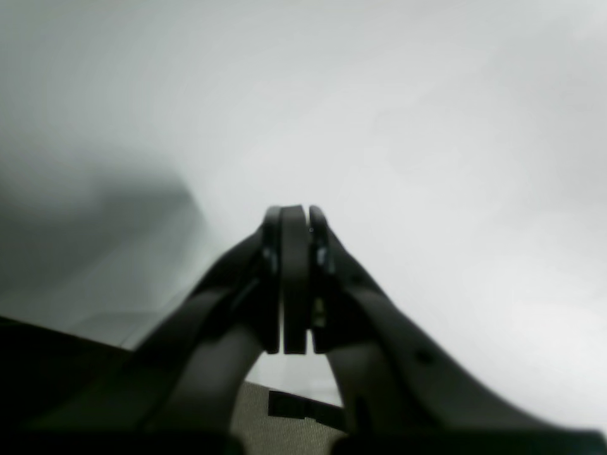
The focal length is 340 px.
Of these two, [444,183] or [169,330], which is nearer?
[169,330]

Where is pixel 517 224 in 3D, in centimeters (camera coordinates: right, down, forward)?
(10.5, -0.2, 17.3)

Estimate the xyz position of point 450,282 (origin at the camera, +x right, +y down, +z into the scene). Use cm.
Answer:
(7.3, 2.7, 17.3)

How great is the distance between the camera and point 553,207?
0.173 meters

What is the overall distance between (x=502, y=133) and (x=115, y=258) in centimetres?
21.7

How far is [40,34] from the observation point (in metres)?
0.208

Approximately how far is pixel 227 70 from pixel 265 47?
2.5 cm

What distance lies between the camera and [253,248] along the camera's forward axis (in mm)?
94

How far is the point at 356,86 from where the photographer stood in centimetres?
18.6

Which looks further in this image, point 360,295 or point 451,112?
point 451,112

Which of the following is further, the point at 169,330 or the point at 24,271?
the point at 24,271

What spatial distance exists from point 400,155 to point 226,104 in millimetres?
99

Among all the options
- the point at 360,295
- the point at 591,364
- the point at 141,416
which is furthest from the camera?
the point at 591,364

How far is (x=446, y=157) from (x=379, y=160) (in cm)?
3.4

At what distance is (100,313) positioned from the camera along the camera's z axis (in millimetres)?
186

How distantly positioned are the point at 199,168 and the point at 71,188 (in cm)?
7.9

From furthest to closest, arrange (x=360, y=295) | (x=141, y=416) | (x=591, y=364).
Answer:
(x=591, y=364) → (x=360, y=295) → (x=141, y=416)

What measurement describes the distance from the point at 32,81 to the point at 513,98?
0.278m

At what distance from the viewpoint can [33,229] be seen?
196 mm

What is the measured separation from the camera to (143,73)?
0.198 metres

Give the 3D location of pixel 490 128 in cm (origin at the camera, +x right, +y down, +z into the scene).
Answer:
(9.5, -5.0, 17.8)

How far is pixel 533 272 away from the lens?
0.171 metres

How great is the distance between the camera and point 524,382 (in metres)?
0.167
